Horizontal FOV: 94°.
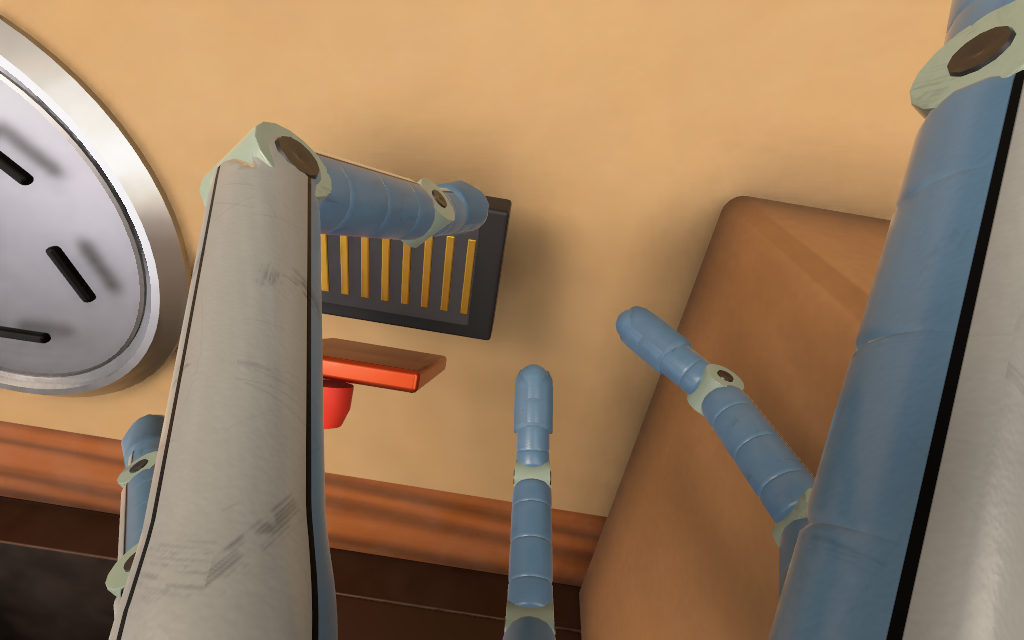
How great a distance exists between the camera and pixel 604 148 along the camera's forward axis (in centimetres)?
24.7

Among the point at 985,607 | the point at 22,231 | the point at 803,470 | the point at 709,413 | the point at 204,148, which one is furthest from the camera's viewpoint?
the point at 22,231

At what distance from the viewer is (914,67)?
0.724ft

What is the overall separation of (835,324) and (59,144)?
371 millimetres

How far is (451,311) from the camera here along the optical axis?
0.24 m

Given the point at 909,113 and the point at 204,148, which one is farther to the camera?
the point at 204,148

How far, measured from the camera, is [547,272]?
0.28 meters

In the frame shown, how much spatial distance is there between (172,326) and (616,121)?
0.30 meters

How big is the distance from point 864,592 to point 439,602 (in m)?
0.44

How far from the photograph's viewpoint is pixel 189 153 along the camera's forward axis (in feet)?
0.86

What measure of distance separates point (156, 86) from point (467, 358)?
221 mm

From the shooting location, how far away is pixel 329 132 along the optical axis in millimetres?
252

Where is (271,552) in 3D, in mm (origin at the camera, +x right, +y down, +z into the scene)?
(-20, 19, 40)

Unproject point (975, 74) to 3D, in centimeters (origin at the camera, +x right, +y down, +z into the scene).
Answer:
(4.9, -2.6, 5.1)

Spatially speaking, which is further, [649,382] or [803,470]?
[649,382]

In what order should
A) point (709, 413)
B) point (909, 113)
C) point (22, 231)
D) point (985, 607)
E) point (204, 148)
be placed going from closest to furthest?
point (985, 607) < point (709, 413) < point (909, 113) < point (204, 148) < point (22, 231)

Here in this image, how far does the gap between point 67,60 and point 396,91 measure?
0.17 metres

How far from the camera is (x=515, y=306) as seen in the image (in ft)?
0.97

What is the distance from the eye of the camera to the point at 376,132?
0.25 meters

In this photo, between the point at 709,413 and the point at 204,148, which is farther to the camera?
the point at 204,148

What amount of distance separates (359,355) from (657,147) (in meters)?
0.18

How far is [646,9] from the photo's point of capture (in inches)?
8.53

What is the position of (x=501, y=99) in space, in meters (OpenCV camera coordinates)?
(-0.005, -0.109, 0.239)
